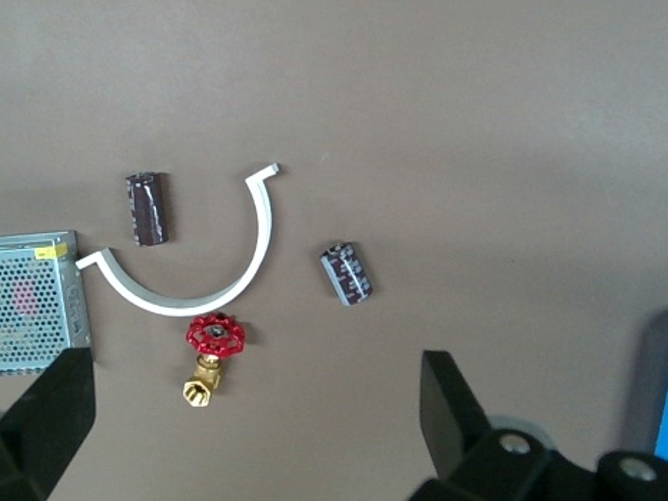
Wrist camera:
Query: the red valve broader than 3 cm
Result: yes
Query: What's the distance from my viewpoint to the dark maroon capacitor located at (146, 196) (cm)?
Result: 47.7 cm
